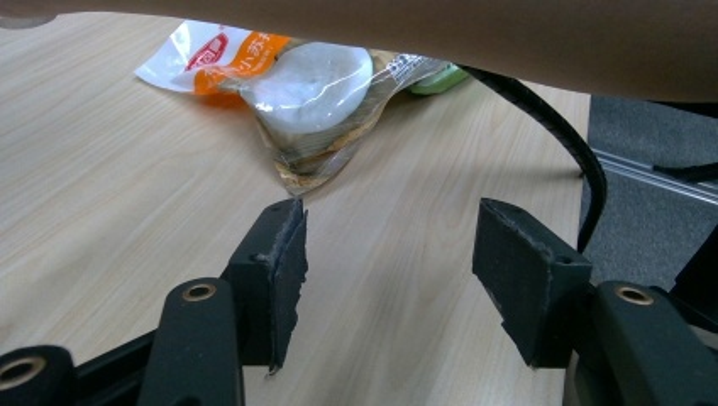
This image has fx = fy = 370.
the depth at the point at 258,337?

75 mm or so.

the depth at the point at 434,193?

234 mm or so.

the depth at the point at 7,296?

178 mm or so.

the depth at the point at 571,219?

225 mm or so.

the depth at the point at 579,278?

72 mm or so.

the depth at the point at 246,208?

219 mm or so.

